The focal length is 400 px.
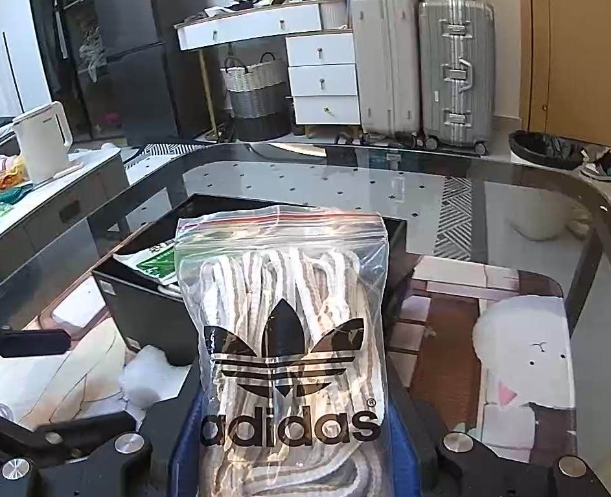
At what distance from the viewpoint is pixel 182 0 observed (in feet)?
6.487

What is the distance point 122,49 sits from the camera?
6.722 feet

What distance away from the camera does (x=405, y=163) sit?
57.1 centimetres

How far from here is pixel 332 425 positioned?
0.091 meters

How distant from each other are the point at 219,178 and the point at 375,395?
516mm

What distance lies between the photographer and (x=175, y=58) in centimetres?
205.2

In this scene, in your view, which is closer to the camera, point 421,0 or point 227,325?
point 227,325

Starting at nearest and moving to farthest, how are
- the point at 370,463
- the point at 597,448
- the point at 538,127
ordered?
the point at 370,463 < the point at 597,448 < the point at 538,127

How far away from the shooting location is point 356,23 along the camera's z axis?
1613 mm

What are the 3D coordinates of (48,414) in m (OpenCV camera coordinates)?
(-0.182, 0.115, 0.220)

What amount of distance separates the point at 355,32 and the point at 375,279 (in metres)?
1.833

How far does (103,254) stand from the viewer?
407mm

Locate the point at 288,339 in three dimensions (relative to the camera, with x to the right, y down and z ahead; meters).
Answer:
(-0.005, 0.024, 0.106)

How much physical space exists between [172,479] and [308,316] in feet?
0.189

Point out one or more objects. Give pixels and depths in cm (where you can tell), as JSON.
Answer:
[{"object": "black box", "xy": [144, 295], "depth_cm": 21.5}, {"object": "clenched lace bag", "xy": [284, 373]}]

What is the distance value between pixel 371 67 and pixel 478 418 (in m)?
1.791

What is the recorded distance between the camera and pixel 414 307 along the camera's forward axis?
28.8 cm

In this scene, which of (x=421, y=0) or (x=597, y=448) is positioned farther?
(x=421, y=0)
